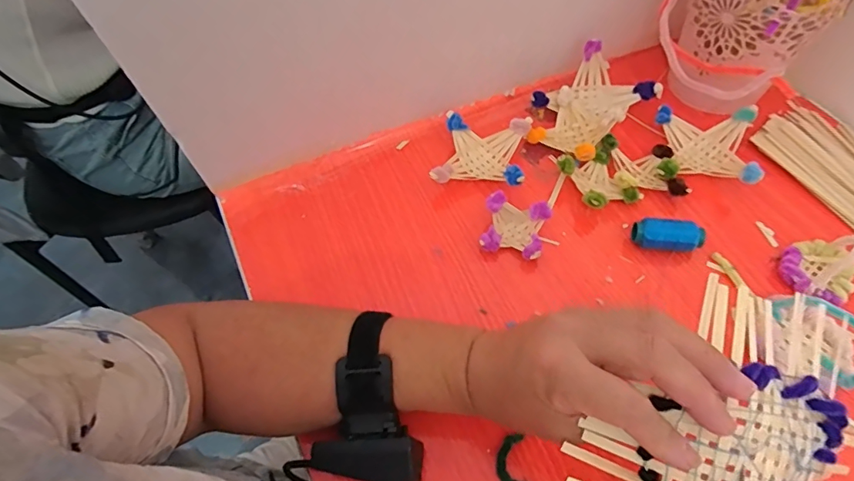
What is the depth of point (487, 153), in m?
0.438
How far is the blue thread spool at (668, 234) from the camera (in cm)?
40.1
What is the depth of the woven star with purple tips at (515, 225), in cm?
41.0
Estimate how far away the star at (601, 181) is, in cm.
43.4
